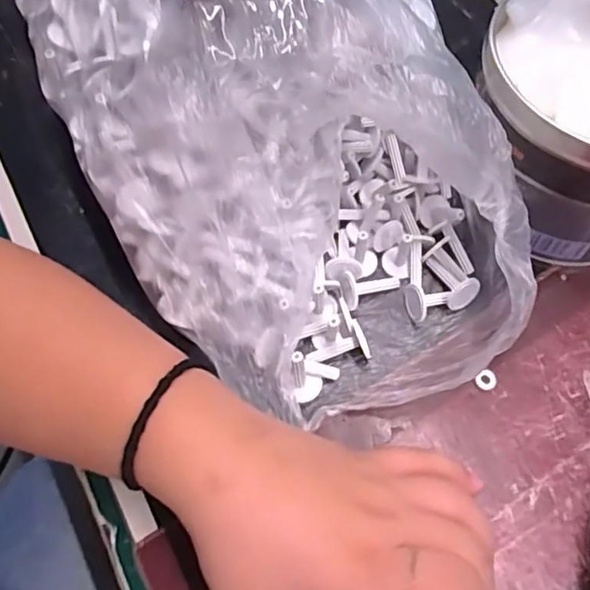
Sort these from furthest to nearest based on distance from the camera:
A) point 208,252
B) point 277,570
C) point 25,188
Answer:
point 25,188, point 208,252, point 277,570

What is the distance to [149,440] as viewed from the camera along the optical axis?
9.41 inches

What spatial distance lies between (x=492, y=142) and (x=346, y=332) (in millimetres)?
118

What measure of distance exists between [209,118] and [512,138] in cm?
14.3

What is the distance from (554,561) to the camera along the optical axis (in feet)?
0.89

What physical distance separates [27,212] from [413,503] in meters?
0.27

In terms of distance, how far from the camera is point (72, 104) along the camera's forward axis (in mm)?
315

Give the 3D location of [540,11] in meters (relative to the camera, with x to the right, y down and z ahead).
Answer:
(0.136, -0.158, 0.300)

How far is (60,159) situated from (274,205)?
6.44 inches

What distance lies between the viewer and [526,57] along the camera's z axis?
297 mm

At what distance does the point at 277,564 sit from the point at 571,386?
0.17 meters

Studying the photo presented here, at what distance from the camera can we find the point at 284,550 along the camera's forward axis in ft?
0.74

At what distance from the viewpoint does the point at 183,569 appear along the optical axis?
0.916 feet

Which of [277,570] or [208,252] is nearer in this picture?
[277,570]

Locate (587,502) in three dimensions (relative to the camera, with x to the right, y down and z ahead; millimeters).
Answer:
(138, 94, 278)

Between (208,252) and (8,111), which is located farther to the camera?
(8,111)

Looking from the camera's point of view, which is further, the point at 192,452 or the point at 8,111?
the point at 8,111

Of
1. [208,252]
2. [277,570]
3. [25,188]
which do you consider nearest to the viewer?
[277,570]

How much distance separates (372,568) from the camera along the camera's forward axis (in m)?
0.23

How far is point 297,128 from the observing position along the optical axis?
0.907 ft

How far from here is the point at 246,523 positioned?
22.8 centimetres

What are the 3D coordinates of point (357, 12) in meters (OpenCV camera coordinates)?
(0.030, -0.133, 0.260)

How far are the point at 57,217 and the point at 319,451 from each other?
8.30 inches
